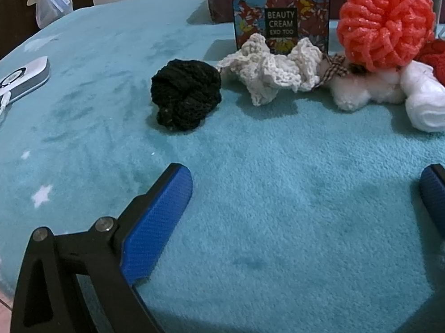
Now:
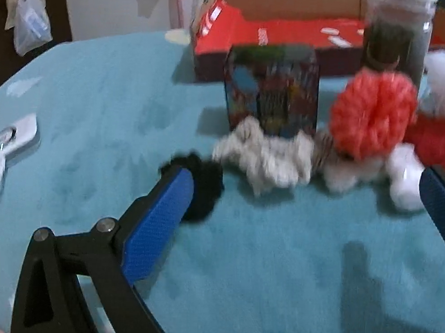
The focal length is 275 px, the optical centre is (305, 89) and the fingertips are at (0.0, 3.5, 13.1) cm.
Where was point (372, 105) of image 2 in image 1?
[383, 5]
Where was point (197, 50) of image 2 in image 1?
out of view
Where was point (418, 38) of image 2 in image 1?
out of view
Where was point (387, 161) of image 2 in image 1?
[402, 75]
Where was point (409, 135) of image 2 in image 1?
[426, 54]
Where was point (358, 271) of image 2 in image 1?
[363, 192]
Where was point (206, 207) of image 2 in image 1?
[198, 114]
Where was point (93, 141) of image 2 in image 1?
[99, 73]
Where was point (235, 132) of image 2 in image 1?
[241, 49]
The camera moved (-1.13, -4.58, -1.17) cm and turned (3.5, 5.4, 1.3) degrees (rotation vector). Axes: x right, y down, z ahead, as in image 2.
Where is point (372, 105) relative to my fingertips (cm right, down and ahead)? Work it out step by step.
Same point in image 1: (383, 5)
Lens distortion: small
Corrected for the turn = (383, 5) rotated by (-3.5, -5.4, -1.3) degrees = (353, 23)
Parallax in y = 23 - 105 = -82 px
Pixels from centre = 23 - 89 = -66 px
Depth = (focal length * move down - pixels from centre * move ahead) / parallax = (275 * (-4.58) - (-66) * (-1.17)) / (-82) = (-1259.5 - 77.22) / (-82) = -1336.72 / (-82) = 16.3 cm
Right of the camera = (x - centre x) * depth / focal length = (372 - 305) * 16.3 / 275 = 4.0 cm
Down from the camera = (y - centre y) * depth / focal length = (105 - 89) * 16.3 / 275 = 0.9 cm
Offset = (right, down, depth) - fingertips = (4.0, 0.9, 16.3) - (0.0, 3.5, 13.1) = (4.0, -2.6, 3.2) cm
Between the fingers? no
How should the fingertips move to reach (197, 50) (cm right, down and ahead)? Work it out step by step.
Same point in image 1: out of view, so can't triangulate
Depth by eye: about 27.1 cm
Right of the camera: about -11.3 cm
Down from the camera: about -4.1 cm
Offset = (right, down, depth) - fingertips = (-11.3, -4.1, 27.1) - (0.0, 3.5, 13.1) = (-11.3, -7.6, 14.0) cm
Between the fingers? no
